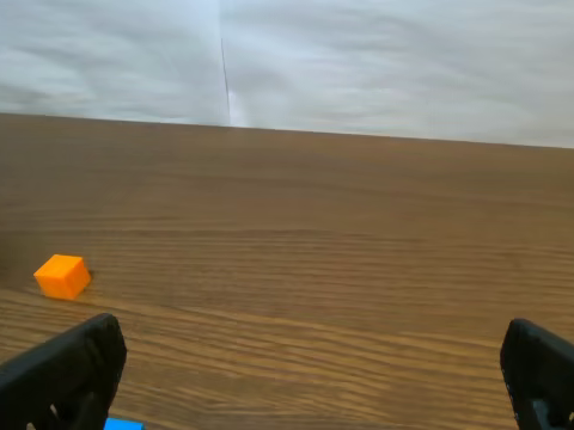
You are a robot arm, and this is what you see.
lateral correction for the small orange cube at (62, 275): Left
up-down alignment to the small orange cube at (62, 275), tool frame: Down 11.7 centimeters
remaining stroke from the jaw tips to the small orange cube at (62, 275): 18.1 centimeters
